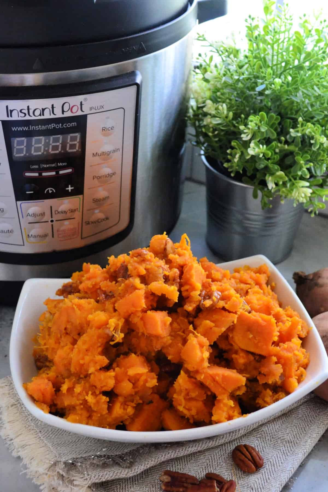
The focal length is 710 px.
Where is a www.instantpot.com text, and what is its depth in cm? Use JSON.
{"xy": [44, 126], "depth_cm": 56.8}
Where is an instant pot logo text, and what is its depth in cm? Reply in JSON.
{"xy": [44, 110], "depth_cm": 56.0}
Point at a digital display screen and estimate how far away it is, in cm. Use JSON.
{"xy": [46, 147], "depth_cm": 58.1}
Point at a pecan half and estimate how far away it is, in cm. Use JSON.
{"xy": [247, 458], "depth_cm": 56.1}
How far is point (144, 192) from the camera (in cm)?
66.7
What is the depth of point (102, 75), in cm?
56.3
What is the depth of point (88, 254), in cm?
66.5
